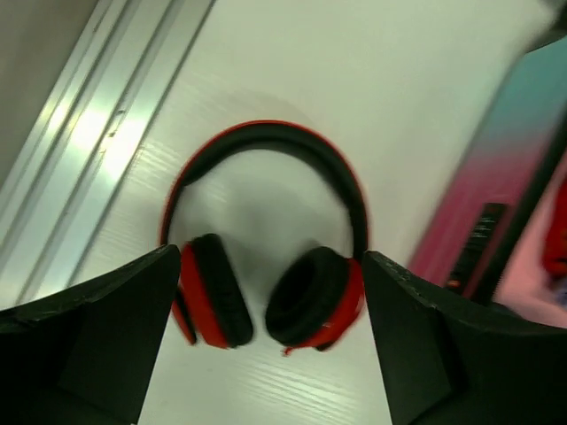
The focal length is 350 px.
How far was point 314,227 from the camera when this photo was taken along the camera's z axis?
0.332 m

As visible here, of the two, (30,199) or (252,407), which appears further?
(252,407)

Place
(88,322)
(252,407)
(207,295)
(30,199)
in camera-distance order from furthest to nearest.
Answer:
1. (252,407)
2. (30,199)
3. (207,295)
4. (88,322)

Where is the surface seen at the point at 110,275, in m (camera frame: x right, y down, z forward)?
(-0.053, 0.018, 0.105)

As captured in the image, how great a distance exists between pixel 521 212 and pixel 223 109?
0.828 feet

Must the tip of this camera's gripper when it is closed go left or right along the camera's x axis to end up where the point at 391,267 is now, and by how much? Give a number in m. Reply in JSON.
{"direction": "right", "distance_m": 0.042}

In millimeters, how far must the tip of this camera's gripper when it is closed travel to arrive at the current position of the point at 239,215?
169

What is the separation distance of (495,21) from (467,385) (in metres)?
0.423

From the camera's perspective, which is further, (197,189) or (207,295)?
(197,189)

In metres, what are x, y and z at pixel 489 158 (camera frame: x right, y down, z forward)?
(0.190, -0.053, 0.319)

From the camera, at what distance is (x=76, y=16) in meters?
0.273

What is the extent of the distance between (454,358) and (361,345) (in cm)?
31.1

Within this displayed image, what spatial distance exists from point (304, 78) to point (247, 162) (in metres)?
0.093

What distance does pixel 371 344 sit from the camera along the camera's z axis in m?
0.358

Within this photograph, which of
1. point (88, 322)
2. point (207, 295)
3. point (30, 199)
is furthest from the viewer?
point (30, 199)

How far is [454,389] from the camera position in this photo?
68 mm

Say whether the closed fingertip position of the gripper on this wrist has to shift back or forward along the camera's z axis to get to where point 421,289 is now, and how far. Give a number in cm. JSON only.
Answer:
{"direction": "back", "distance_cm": 5.3}

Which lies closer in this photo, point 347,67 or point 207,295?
point 207,295

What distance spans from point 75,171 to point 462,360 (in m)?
0.306

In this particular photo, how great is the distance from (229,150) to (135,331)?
0.197m

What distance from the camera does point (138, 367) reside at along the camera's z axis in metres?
0.110

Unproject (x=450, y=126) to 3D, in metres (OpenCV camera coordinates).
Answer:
(0.173, -0.093, 0.358)

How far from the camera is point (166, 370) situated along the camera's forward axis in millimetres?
312

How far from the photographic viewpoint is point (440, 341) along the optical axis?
2.90 inches

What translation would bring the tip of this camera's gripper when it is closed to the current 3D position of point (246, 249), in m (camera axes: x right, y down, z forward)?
(-0.028, 0.014, 0.169)

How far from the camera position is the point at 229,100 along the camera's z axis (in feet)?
0.995

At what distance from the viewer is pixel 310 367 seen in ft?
1.131
